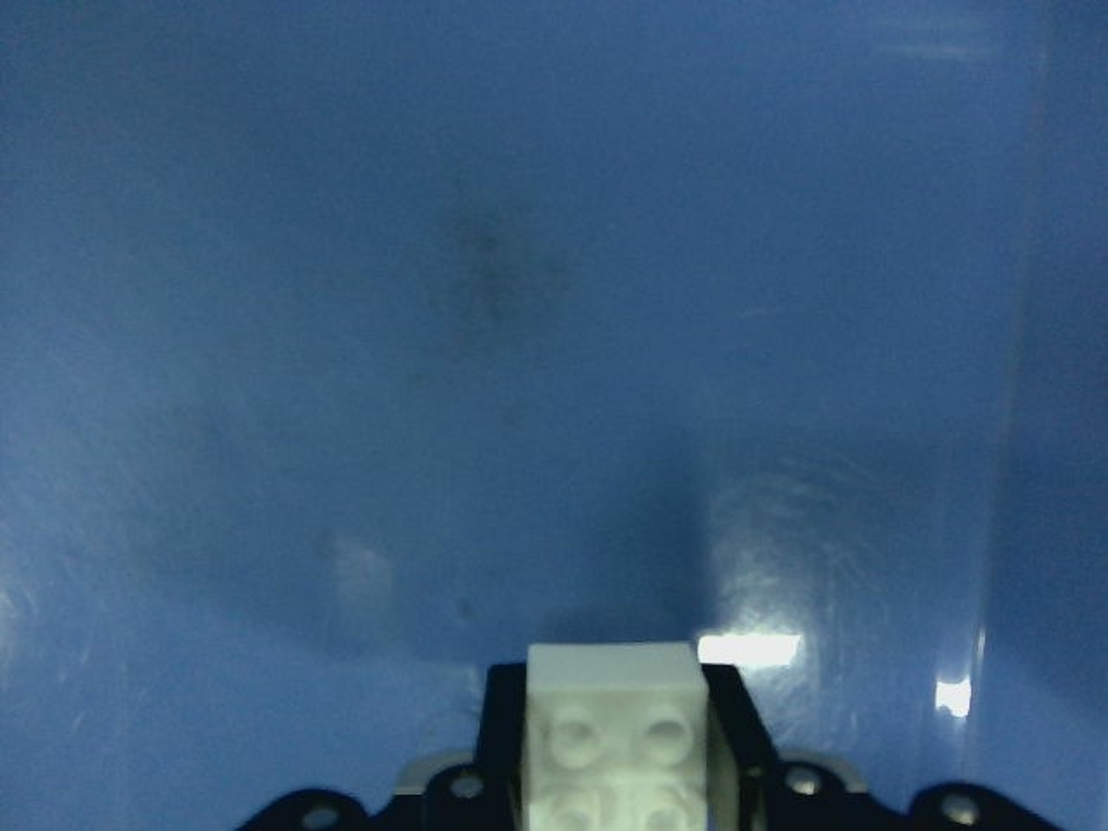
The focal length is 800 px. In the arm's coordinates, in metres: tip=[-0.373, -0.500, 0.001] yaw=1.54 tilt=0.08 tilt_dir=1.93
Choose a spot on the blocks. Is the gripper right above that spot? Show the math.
Blocks: at (615, 729)
Spot straight below the gripper: (620, 706)
Gap right in the picture ≈ -0.003 m
Gap up in the picture ≈ 0.002 m
Picture right, in the arm's axes = (cos(yaw), sin(yaw)) = (cos(1.54), sin(1.54)) = (0.031, 1.000)
Picture up, in the arm's axes = (-sin(yaw), cos(yaw)) = (-1.000, 0.031)
Move = gap right × picture right + gap up × picture up = -0.003 × (0.031, 1.000) + 0.002 × (-1.000, 0.031) = (-0.002, -0.003) m
Goal = tip + move = (-0.373, -0.500) + (-0.002, -0.003) = (-0.375, -0.503) m
Length of the move = √((-0.002)² + (-0.003)²) = 0.004 m
Lined up (within 0.02 m)? 0.004 < 0.02, so yes
